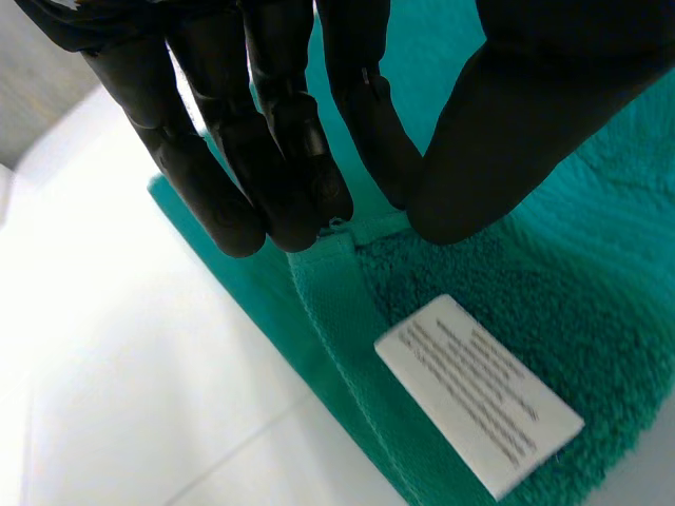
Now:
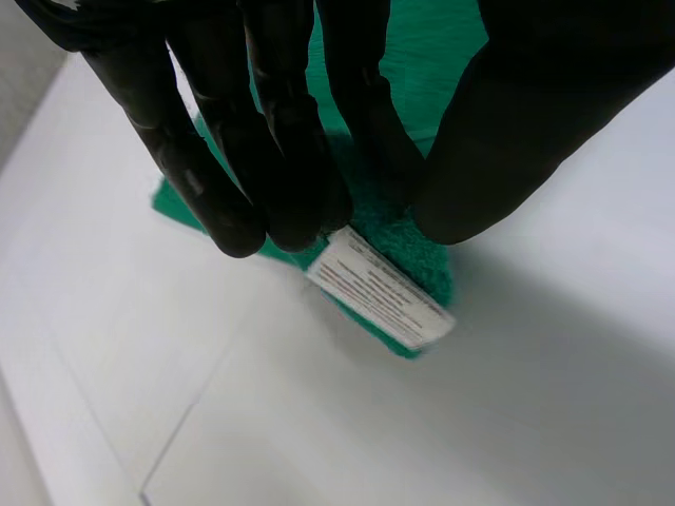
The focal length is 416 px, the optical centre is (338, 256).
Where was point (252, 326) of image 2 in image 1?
[278, 448]
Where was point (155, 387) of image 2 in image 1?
[109, 458]
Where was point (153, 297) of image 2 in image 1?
[161, 319]
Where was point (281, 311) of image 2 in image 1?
[333, 451]
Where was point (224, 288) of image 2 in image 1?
[257, 357]
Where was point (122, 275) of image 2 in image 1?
[139, 270]
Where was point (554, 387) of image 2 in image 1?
out of view
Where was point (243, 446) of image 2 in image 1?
out of view
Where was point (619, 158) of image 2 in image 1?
out of view
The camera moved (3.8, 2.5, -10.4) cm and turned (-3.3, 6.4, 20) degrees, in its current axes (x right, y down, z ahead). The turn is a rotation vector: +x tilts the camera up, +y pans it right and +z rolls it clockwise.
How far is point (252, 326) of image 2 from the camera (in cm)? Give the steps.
Match in image 1: (278, 448)
Lens distortion: small
With the camera's turn undone = (278, 448) rotated by (3.3, -6.4, -20) degrees = (298, 439)
Disparity in y = 439 - 326 = 113 px
Pixels from centre = 439 - 256 = 183 px
Depth = (focal length · move down - pixels from centre · move ahead) / disparity = (416 · 2.5 - 183 · (-10.4)) / 113 = (1040 - (-1903.2)) / 113 = 2943.2 / 113 = 26.0 cm
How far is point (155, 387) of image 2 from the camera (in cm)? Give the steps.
Match in image 1: (109, 458)
Lens distortion: small
With the camera's turn undone = (109, 458) rotated by (3.3, -6.4, -20) degrees = (138, 516)
Disparity in y = 516 - 387 = 129 px
Pixels from centre = 516 - 256 = 260 px
Depth = (focal length · move down - pixels from centre · move ahead) / disparity = (416 · 2.5 - 260 · (-10.4)) / 129 = (1040 - (-2704)) / 129 = 3744 / 129 = 29.0 cm
